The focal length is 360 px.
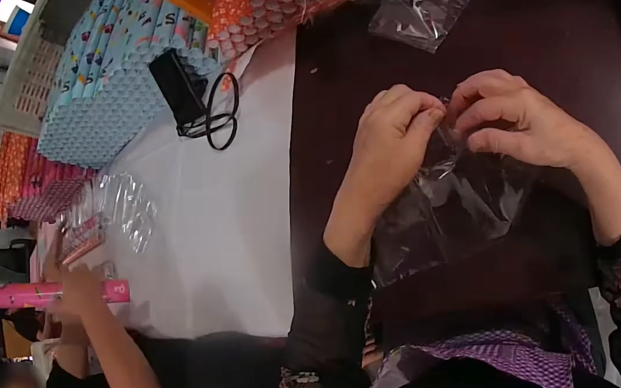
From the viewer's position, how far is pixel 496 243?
0.46 metres

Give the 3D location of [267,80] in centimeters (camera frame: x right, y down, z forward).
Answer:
(-8.9, -21.3, 65.4)

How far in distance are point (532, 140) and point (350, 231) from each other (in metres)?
0.17

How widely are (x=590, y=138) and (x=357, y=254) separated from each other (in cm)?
23.2

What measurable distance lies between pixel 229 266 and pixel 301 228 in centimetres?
15.7

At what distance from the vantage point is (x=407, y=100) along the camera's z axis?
0.30 meters

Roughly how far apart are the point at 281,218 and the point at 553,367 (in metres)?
0.42

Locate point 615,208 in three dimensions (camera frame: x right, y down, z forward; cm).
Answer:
(25.8, 0.3, 22.7)

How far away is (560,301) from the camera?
1.455 feet

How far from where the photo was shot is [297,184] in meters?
0.56

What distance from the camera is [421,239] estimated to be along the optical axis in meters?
0.42

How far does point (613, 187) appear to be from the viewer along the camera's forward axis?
224 millimetres

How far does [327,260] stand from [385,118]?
0.517 feet

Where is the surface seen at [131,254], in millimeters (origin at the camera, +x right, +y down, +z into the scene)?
(-462, 129, 825)

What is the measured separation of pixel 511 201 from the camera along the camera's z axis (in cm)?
35.9

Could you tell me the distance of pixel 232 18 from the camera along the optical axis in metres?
0.62

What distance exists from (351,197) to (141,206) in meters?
0.69

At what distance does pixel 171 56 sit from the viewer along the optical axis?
2.279 feet
